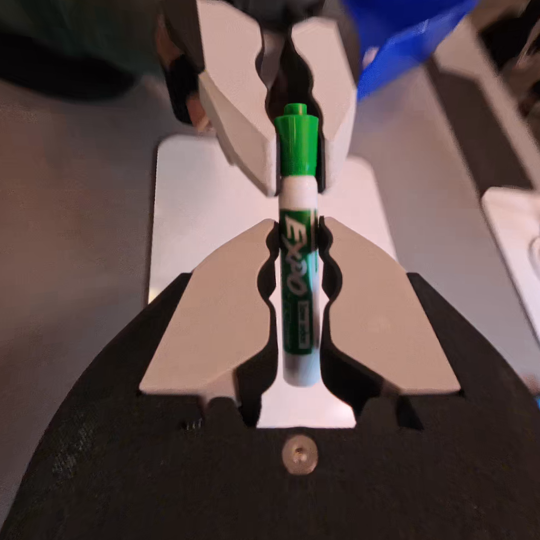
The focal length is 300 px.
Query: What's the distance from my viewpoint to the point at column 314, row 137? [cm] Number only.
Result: 11.7
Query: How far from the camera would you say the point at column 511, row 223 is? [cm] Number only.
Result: 36.8
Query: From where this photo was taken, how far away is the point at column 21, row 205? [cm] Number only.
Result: 24.0
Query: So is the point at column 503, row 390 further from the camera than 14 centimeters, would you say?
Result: No.
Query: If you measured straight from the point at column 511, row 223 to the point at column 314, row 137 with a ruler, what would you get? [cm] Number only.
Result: 39.6
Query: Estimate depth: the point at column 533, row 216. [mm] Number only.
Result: 385
